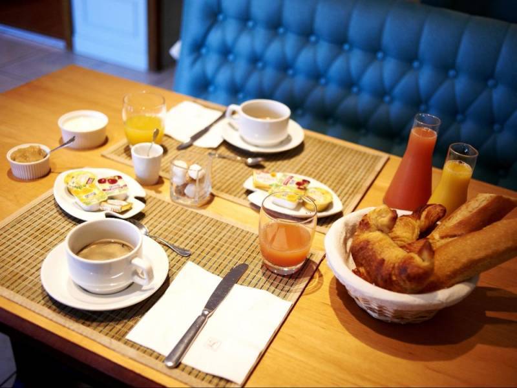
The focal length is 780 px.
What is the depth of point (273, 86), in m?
1.72
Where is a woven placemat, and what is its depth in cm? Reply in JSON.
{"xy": [296, 160], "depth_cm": 131.9}
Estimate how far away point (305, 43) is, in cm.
165.0
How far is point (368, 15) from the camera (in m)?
1.56
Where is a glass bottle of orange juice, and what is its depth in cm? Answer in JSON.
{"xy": [415, 166], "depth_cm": 115.6}
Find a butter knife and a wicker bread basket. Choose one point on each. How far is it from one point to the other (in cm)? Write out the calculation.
Butter knife: pixel (205, 315), depth ≈ 95.7 cm
Wicker bread basket: pixel (380, 295), depth ≈ 92.0 cm
Gap across the image ≈ 21.2 cm
Depth gap = 95.7 - 92.0 = 3.7 cm
Straight-line distance = sqrt(gap across the image^2 + depth gap^2) = sqrt(21.2^2 + 3.7^2) = 21.5 cm
